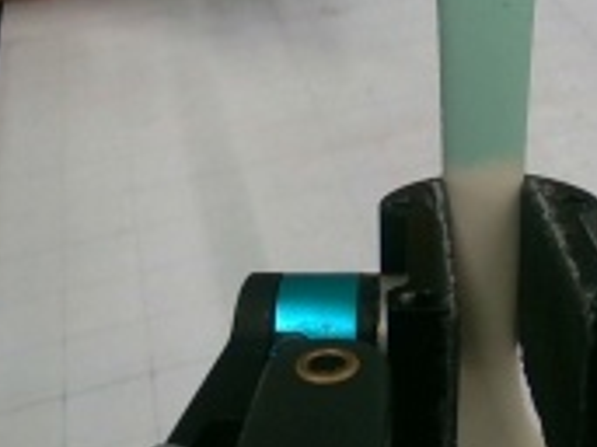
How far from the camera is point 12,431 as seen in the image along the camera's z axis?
21.0 cm

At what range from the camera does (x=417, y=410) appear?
0.245 ft

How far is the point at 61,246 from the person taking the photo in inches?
10.14

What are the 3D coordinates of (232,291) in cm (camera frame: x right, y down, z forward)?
(-1.9, 2.1, 23.5)

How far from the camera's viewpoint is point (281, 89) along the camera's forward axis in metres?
0.309

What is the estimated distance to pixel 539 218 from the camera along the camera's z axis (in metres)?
0.084

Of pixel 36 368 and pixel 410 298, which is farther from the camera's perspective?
pixel 36 368

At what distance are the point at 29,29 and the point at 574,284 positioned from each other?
33.8 cm

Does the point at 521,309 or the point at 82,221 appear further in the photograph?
the point at 82,221

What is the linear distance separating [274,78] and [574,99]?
4.77 inches

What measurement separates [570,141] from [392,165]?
0.218 ft

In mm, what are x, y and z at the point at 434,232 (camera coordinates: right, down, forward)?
(16, 1, 85)

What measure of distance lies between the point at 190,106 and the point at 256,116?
28 mm

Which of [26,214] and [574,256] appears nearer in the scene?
[574,256]

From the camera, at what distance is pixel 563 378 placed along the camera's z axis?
76 millimetres

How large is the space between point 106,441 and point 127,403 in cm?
1.2

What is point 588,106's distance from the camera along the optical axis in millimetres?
282

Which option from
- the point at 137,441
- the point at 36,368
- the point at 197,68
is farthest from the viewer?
the point at 197,68

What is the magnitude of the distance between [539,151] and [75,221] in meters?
0.162

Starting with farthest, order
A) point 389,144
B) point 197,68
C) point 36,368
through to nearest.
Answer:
point 197,68 → point 389,144 → point 36,368

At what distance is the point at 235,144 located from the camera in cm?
28.6

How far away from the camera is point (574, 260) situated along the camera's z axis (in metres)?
0.077

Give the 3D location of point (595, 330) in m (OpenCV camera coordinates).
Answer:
(0.028, 0.010, 0.069)
